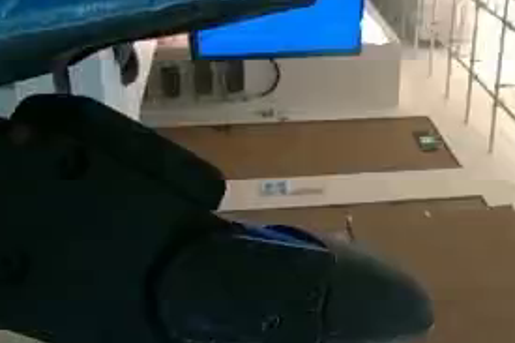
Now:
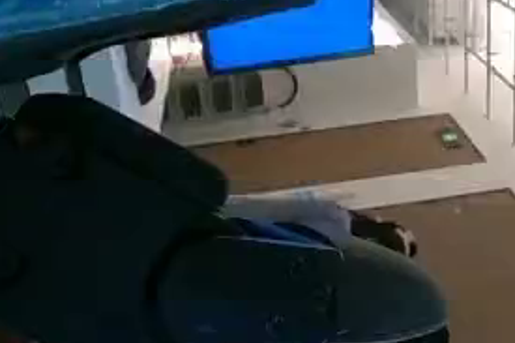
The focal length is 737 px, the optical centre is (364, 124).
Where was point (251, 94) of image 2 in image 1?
[232, 80]
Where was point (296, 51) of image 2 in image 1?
[284, 45]
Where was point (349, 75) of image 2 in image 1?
[332, 71]
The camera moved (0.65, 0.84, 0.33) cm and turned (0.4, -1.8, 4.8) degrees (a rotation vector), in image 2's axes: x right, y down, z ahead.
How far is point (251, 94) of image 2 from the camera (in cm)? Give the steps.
Match in image 1: (232, 80)
Lens distortion: small
Without the rotation = (232, 80) rotated by (-0.4, 1.8, -4.8) degrees = (253, 96)
Disparity in x = 253 - 251 = 2 px, too small to triangulate
Depth ≈ 365.9 cm
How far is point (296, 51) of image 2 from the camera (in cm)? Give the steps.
Match in image 1: (284, 45)
Lens distortion: small
Without the rotation = (284, 45) rotated by (-0.4, 1.8, -4.8) degrees = (301, 56)
Disparity in x = 301 - 296 = 5 px, too small to triangulate
Depth ≈ 132.3 cm
